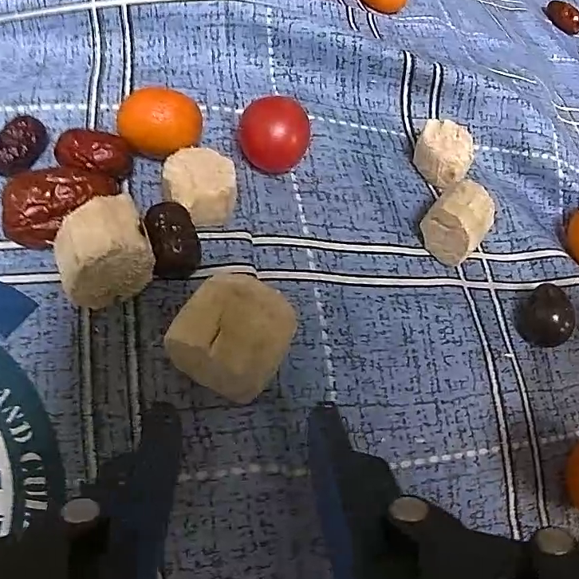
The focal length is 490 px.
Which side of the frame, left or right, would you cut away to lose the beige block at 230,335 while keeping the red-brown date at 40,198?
right

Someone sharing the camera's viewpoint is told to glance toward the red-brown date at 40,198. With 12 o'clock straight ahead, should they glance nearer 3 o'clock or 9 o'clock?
9 o'clock

